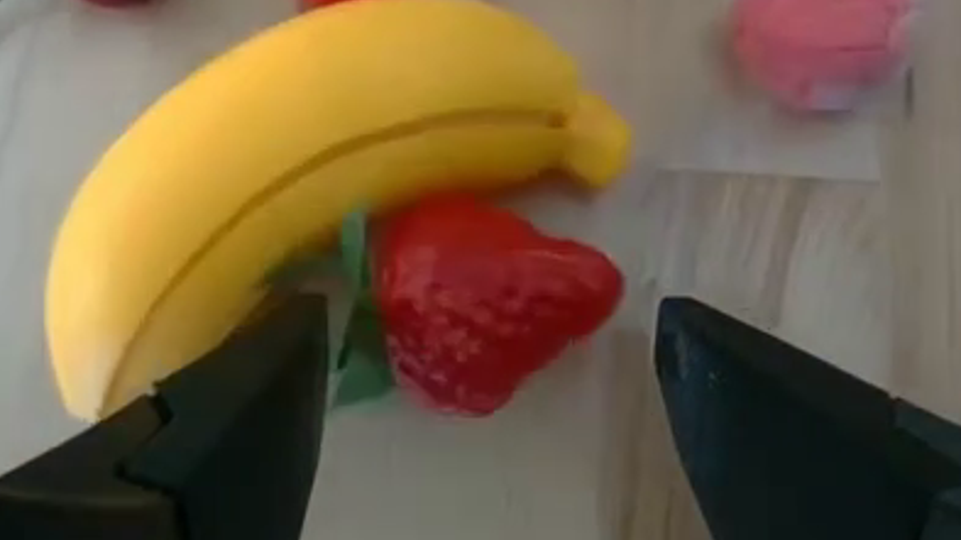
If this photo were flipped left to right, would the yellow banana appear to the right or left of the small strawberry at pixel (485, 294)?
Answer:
right
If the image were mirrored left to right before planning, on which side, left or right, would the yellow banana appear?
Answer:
right
